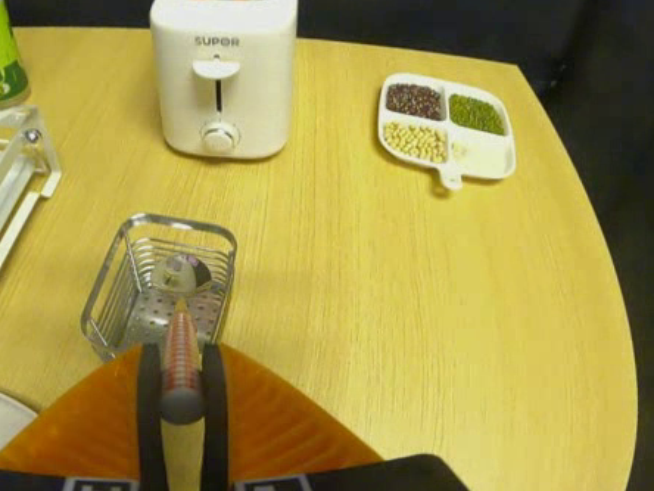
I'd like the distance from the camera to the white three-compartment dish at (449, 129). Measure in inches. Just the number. 19.0
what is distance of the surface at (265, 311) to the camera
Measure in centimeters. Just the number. 35.6
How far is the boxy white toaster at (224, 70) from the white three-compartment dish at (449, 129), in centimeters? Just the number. 25.3
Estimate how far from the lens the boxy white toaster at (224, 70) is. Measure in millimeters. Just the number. 341
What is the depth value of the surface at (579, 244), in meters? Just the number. 0.438
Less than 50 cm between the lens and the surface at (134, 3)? no
